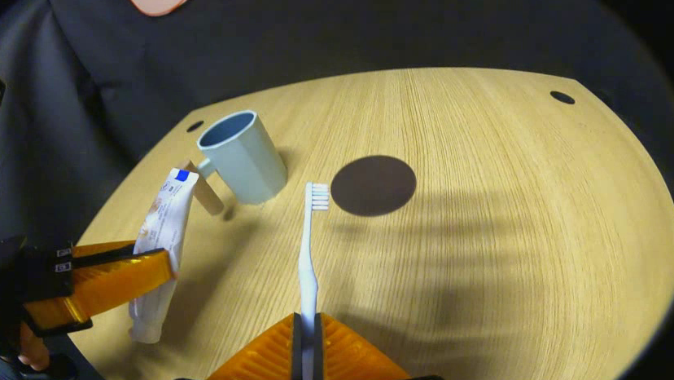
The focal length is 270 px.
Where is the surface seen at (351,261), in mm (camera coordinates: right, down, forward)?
(14, 73, 228)

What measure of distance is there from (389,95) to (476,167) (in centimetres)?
25.8

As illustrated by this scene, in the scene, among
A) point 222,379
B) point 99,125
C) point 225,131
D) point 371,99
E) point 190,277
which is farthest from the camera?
point 99,125

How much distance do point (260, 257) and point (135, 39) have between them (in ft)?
2.732

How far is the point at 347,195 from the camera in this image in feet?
0.952

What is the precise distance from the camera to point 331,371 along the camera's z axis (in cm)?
8.2

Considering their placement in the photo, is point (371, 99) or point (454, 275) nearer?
point (454, 275)

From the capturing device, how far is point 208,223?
314 mm

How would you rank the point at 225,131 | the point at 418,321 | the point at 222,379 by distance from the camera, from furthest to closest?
the point at 225,131
the point at 418,321
the point at 222,379

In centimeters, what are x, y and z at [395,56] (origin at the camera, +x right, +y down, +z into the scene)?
(14.1, -34.4, 51.4)

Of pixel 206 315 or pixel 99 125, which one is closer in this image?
pixel 206 315

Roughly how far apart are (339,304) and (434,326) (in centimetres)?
8.2

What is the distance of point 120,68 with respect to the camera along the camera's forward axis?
517mm

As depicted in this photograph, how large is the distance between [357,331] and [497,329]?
0.116 m

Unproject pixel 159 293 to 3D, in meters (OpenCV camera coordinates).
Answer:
(-0.137, 0.090, 0.153)

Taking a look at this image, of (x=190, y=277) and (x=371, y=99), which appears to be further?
(x=371, y=99)

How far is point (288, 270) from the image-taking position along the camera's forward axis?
234 millimetres

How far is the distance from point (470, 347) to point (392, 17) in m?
0.601

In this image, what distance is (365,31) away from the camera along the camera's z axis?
0.467m

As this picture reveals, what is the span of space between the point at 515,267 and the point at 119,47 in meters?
1.046

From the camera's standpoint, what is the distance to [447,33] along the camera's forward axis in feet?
1.377

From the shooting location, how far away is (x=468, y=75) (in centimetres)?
45.9

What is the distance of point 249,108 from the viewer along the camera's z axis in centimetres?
59.0
